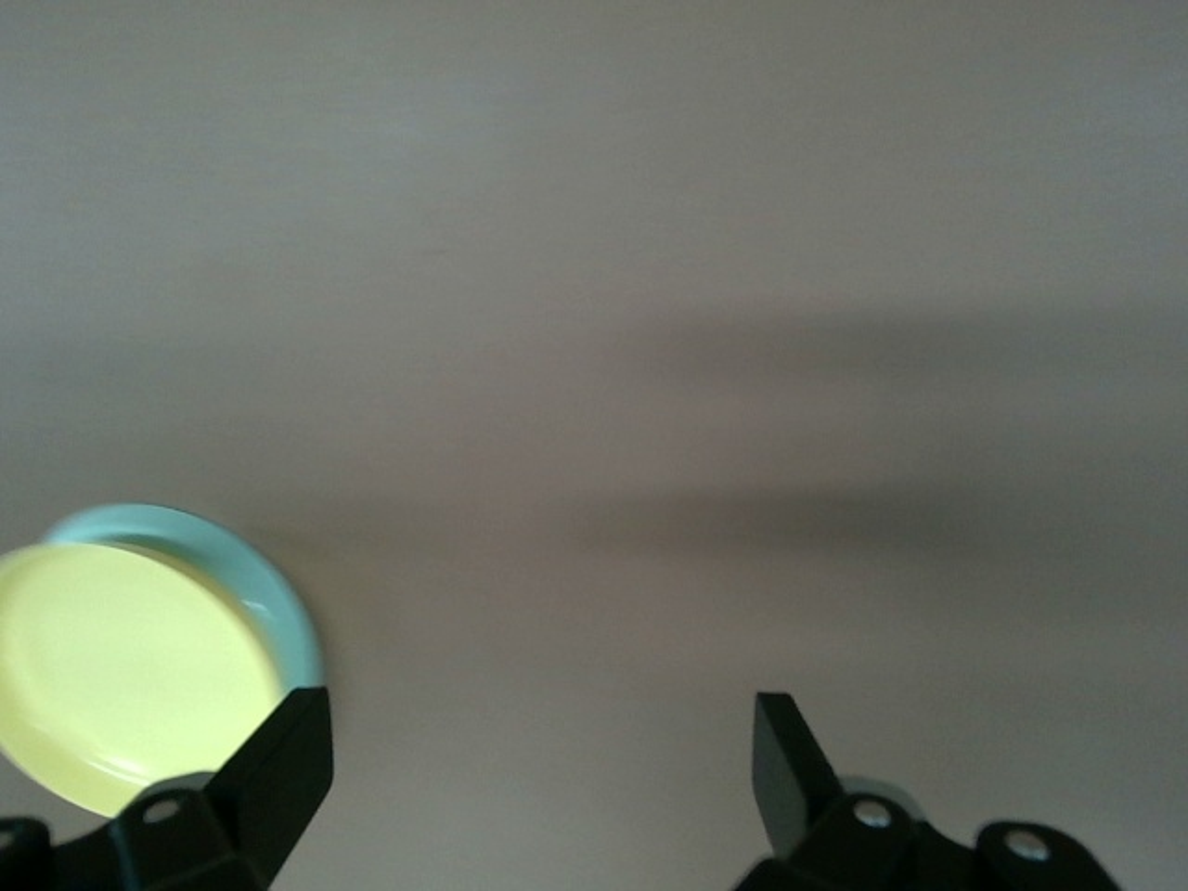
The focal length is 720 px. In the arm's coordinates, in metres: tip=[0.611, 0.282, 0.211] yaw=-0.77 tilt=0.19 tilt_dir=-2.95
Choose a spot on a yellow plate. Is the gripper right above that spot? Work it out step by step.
Yellow plate: pixel (138, 676)
Going straight down, the gripper lands at: (618, 455)
Error right in the image ≈ -0.269 m
Error up in the image ≈ -0.129 m
Image right, in the arm's axes = (cos(yaw), sin(yaw)) = (cos(-0.77), sin(-0.77)) = (0.718, -0.696)
Image up, in the arm's axes = (-sin(yaw), cos(yaw)) = (0.696, 0.718)
Move = error right × image right + error up × image up = -0.269 × (0.718, -0.696) + (-0.129) × (0.696, 0.718) = (-0.283, 0.095) m
Goal = tip + move = (0.611, 0.282) + (-0.283, 0.095) = (0.328, 0.377) m
Length of the move = √((-0.283)² + 0.095²) = 0.299 m
Lined up (within 0.02 m)? 0.299 ≥ 0.02, so no
